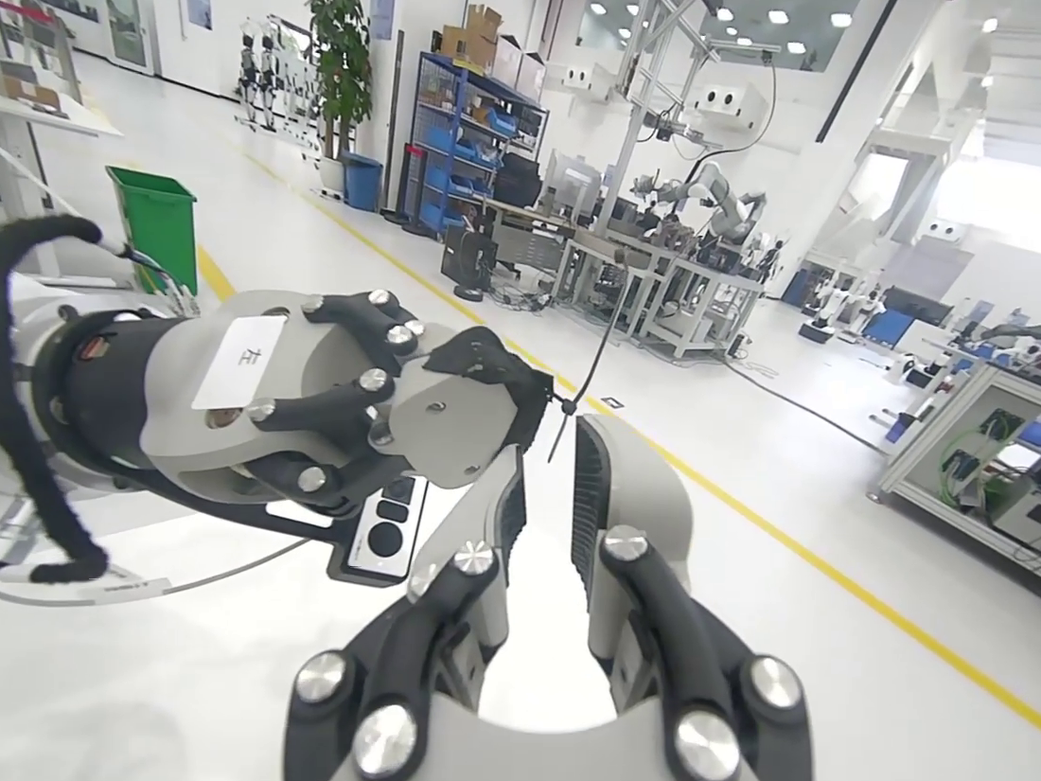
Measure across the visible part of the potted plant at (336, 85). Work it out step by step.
True size ≈ 53.2 cm
Opposite edges: (317, 87), (370, 83)
Size in pixels = √((370 − 317)² + (87 − 83)²) = 53 px
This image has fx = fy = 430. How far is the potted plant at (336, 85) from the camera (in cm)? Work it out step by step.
Distance = focal length × true size / size in pixels = 430 × 53.2 / 53 = 431.6 cm
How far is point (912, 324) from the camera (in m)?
5.465
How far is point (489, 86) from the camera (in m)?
3.936
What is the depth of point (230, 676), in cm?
29.4
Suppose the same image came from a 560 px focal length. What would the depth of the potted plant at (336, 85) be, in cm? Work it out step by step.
Distance = focal length × true size / size in pixels = 560 × 53.2 / 53 = 562.1 cm
